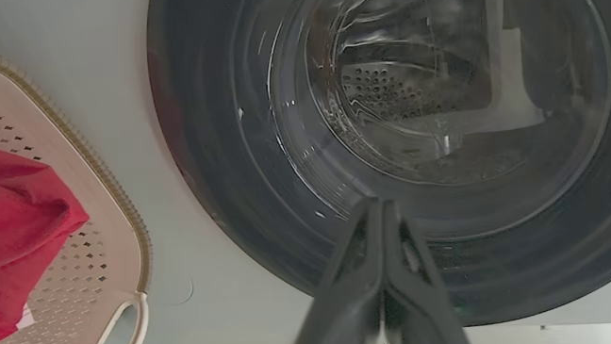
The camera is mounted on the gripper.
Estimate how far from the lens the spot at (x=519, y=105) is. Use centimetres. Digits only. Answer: 38.6
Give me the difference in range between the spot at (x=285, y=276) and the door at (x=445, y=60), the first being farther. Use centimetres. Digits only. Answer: 6.8
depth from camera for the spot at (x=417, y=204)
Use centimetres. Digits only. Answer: 46.9
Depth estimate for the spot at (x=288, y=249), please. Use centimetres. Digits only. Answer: 45.4
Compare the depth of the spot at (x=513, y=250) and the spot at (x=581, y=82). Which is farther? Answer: spot at (x=513, y=250)
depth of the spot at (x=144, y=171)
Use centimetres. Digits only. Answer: 46.4
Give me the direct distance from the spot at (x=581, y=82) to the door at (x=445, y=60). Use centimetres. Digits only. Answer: 11.7
